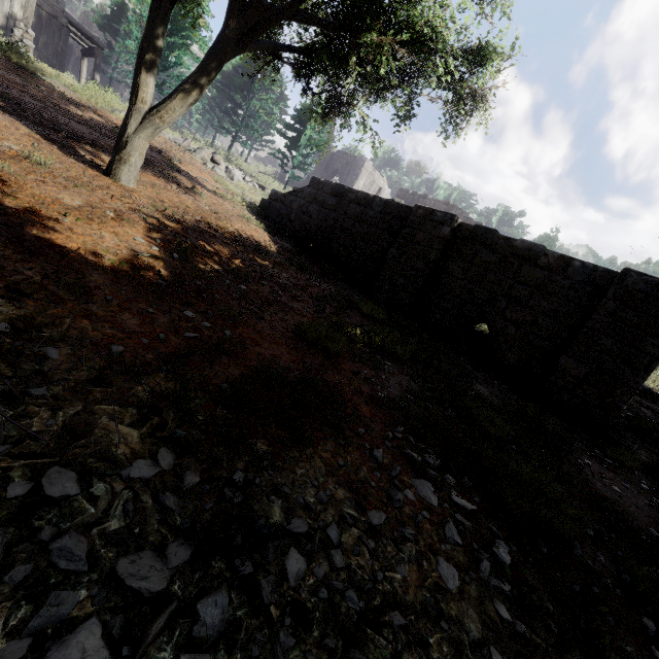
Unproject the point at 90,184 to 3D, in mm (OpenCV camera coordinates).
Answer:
(-4059, -2453, 5586)

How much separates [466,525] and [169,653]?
2.38 metres

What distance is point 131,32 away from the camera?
102 ft

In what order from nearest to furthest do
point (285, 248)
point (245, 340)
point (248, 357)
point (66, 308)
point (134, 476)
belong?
point (134, 476)
point (66, 308)
point (248, 357)
point (245, 340)
point (285, 248)

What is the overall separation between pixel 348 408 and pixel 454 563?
1696 mm

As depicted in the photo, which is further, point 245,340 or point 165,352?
point 245,340

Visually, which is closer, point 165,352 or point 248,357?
point 165,352

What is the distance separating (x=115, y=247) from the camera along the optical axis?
4.19 meters

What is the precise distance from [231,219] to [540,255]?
25.3 ft

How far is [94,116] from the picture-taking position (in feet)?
36.6

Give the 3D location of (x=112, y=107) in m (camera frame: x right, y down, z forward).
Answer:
(-9.40, -9.62, 14.29)

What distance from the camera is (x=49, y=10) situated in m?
20.9

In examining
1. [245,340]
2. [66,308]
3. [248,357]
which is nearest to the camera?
[66,308]

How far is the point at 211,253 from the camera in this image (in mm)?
6051

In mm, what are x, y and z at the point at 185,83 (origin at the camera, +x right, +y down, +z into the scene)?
(-2748, -4699, 6305)

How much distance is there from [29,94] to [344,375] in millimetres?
12125

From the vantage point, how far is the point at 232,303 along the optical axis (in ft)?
15.7

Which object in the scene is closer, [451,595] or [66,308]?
[451,595]

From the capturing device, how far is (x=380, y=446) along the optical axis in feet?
11.0

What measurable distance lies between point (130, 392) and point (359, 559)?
6.59ft

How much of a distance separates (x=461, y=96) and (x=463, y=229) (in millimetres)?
3237

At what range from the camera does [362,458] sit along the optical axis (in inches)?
120

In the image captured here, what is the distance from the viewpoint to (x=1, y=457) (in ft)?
5.61
